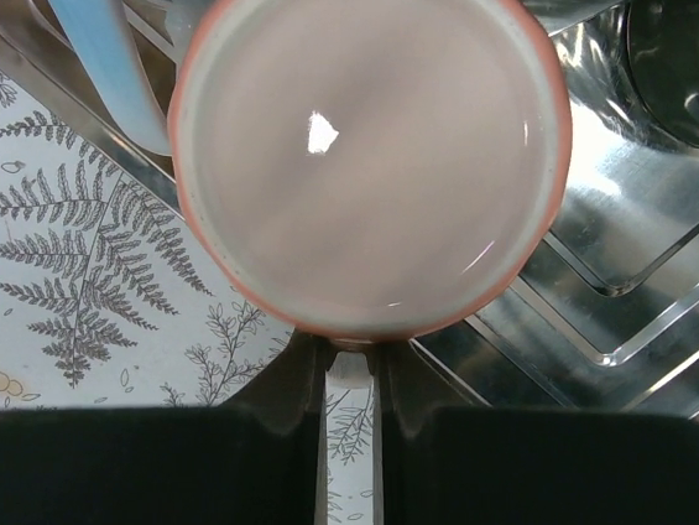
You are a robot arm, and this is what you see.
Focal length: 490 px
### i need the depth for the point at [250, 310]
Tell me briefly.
Its depth is about 8.0in.

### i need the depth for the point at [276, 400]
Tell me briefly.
Its depth is about 3.2in.

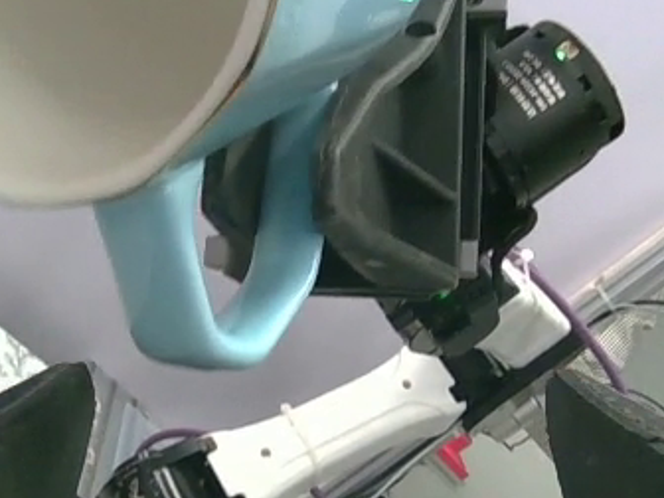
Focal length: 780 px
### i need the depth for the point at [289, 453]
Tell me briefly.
Its depth is about 20.1in.

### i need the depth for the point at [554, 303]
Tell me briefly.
Its depth is about 20.8in.

